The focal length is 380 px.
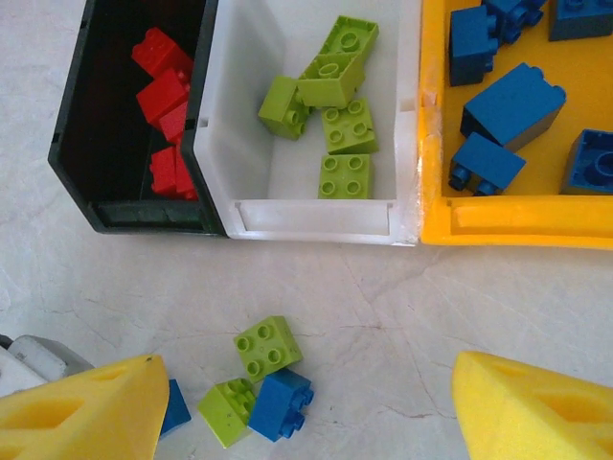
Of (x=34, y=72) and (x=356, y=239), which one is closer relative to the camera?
(x=356, y=239)

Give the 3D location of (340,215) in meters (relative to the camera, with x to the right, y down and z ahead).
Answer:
(0.022, -0.009, 0.213)

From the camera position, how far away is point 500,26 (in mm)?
223

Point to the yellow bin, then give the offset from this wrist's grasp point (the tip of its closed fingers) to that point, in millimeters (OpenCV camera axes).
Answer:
(517, 220), offset (103, -40, 89)

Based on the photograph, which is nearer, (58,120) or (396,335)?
(396,335)

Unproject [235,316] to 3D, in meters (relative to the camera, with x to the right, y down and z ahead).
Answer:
(-0.048, 0.061, 0.269)

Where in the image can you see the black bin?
(145, 218)

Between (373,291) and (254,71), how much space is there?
0.546 feet

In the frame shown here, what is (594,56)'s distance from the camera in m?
0.220

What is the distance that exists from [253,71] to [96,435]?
23.6 cm

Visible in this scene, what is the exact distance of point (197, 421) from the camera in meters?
0.262

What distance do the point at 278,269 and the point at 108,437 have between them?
0.651 feet

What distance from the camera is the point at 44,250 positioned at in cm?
35.3

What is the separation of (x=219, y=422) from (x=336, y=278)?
0.369ft

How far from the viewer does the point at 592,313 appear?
19.7 centimetres

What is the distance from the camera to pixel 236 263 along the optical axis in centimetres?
27.8

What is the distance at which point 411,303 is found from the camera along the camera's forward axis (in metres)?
0.230

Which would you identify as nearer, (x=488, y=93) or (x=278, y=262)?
(x=488, y=93)

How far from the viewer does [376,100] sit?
263 mm

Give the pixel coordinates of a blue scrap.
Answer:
[174,407]
